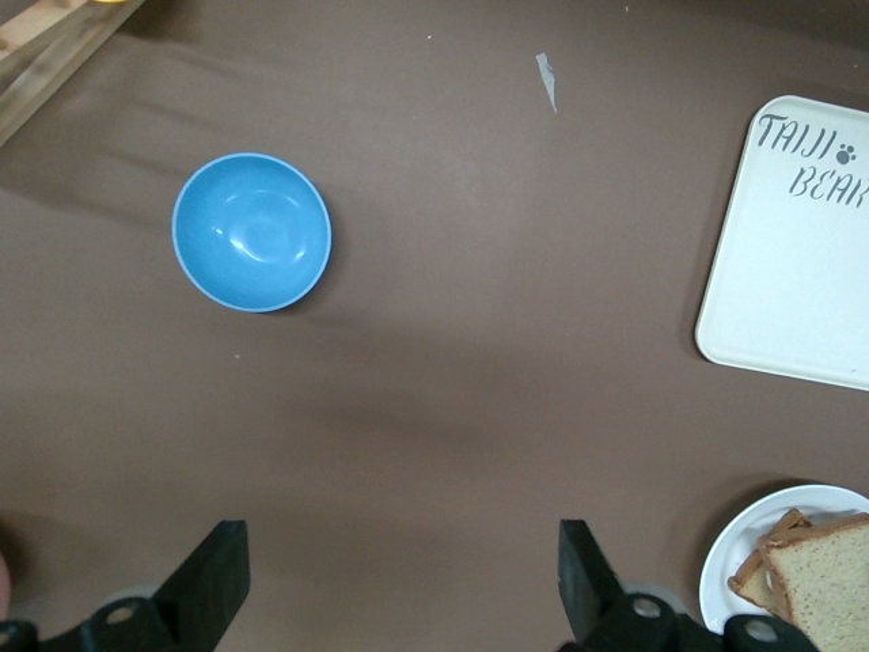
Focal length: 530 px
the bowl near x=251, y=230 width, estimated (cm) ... 13.2
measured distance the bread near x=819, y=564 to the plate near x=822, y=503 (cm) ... 6.4
